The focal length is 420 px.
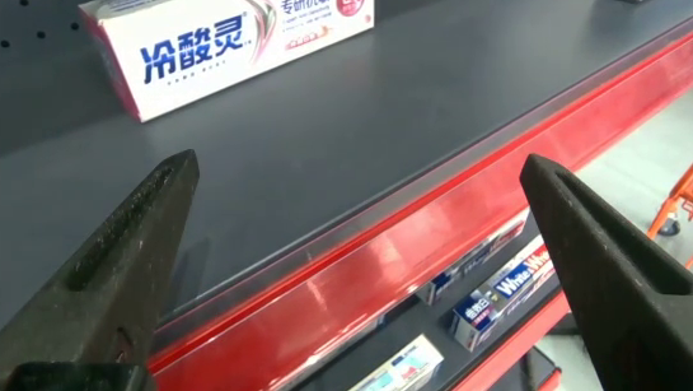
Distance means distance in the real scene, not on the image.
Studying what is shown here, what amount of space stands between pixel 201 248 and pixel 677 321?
15.4 cm

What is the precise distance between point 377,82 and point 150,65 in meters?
0.132

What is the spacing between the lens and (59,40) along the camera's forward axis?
0.297 meters

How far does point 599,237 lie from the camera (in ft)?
0.315

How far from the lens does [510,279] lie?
60.1 cm

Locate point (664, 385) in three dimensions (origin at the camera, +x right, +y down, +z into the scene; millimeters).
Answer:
(56, 33, 76)

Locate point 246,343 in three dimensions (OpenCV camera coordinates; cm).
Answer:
(-3.9, 5.7, 16.0)

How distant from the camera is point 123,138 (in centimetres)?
22.7

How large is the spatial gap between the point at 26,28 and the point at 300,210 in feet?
0.872

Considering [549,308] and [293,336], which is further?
[549,308]

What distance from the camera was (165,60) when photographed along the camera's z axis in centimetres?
22.5

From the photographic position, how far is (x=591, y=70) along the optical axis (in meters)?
0.265

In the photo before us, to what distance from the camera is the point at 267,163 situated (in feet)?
0.688

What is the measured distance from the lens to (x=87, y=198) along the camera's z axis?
0.194 meters

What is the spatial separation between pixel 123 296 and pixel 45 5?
31.3 cm

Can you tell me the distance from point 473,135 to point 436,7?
0.586 ft

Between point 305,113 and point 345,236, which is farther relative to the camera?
point 305,113

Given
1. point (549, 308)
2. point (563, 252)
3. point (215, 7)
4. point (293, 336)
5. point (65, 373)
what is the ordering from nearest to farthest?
point (65, 373) < point (563, 252) < point (293, 336) < point (215, 7) < point (549, 308)

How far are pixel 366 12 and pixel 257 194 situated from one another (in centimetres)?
19.0

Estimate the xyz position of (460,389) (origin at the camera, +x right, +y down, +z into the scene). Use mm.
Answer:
(147, 250, 545)

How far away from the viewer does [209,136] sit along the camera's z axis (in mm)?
225

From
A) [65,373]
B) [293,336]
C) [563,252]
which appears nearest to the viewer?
[65,373]

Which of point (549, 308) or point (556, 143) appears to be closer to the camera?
point (556, 143)
